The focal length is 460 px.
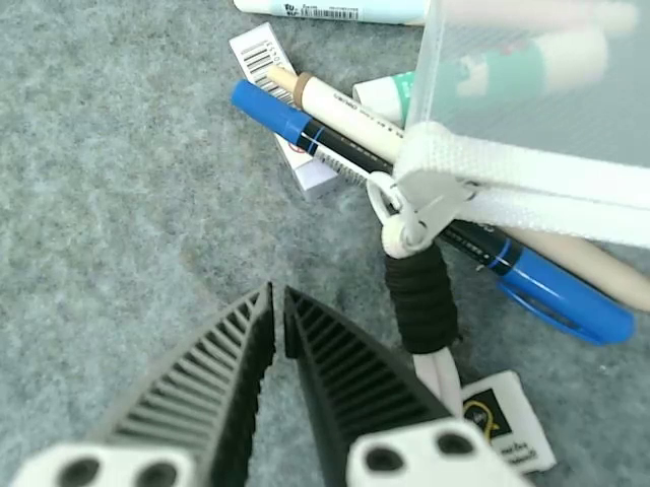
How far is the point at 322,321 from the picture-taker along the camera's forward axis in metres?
0.122

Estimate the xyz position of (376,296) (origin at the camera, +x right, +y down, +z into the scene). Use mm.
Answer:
(19, 18, 169)

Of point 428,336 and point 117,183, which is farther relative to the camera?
point 117,183

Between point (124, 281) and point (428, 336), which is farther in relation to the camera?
point (124, 281)

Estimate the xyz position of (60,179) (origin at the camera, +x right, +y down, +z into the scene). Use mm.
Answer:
(-106, -28, 186)

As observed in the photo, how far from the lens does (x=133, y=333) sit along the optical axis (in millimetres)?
172

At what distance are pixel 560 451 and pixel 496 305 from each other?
5.2cm

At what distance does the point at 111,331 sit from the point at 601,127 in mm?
181

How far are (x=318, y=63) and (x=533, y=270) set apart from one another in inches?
4.56

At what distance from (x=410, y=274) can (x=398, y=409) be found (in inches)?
2.17

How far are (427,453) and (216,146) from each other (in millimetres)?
145

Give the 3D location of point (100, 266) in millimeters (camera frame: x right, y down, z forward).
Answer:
(-87, 7, 178)

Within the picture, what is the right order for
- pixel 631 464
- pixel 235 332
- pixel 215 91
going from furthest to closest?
pixel 215 91, pixel 631 464, pixel 235 332

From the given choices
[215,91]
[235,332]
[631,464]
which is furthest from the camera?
[215,91]

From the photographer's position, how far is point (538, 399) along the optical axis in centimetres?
15.9

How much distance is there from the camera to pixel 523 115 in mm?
142

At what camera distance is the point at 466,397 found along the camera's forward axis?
151mm

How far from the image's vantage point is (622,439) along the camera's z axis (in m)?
0.154

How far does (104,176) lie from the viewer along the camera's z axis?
0.606ft

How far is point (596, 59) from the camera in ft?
0.472

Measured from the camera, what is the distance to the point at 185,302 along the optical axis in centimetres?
17.3

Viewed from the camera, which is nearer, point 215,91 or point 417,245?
point 417,245

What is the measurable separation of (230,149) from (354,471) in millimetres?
140
